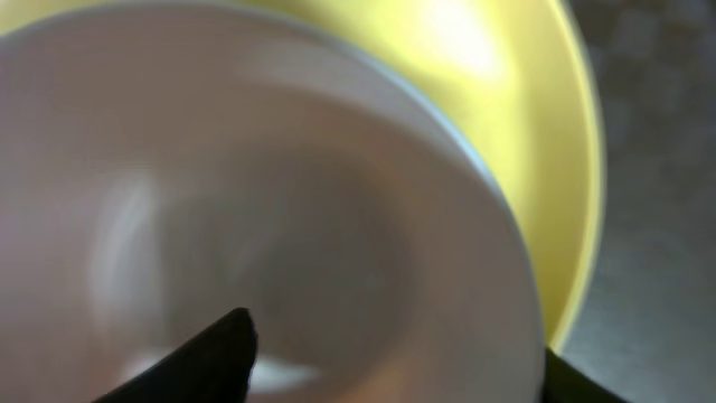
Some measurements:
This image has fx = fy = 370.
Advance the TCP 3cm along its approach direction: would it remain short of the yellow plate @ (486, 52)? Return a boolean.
True
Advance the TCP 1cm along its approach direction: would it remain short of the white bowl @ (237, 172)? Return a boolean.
True
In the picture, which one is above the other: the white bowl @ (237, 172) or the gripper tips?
The white bowl @ (237, 172).
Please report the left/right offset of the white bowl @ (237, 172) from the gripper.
Left 4cm.
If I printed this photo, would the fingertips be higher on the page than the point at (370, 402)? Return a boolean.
True.
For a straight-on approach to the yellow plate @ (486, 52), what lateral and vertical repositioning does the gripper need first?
Right 4cm / up 7cm.
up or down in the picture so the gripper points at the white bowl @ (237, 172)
Up.
